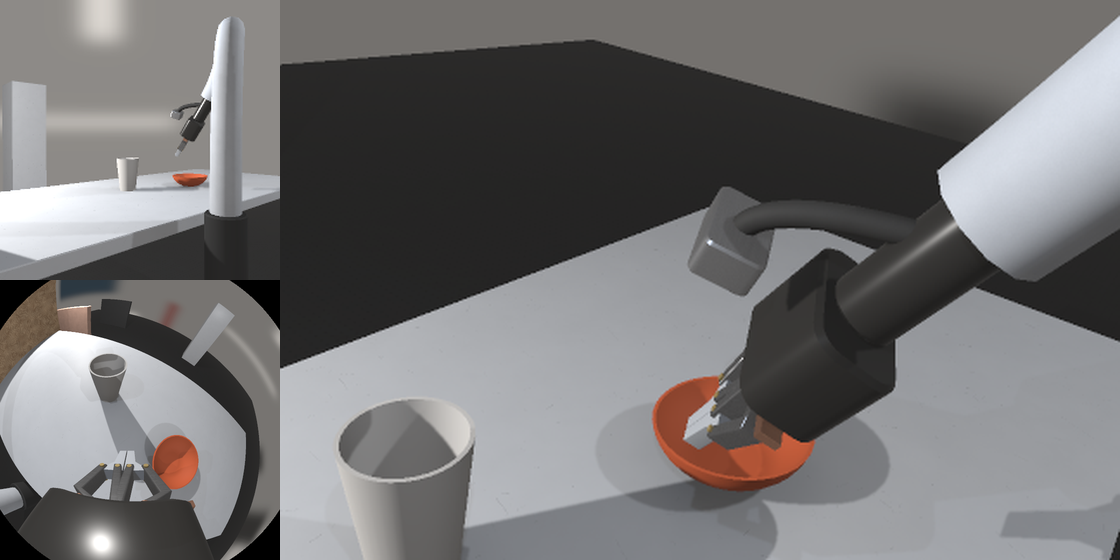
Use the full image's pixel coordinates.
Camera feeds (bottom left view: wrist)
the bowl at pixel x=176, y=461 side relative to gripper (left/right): Right.
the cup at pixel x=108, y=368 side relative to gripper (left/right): Left.
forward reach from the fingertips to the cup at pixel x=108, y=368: 6 inches.
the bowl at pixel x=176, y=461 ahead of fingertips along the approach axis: 4 inches.
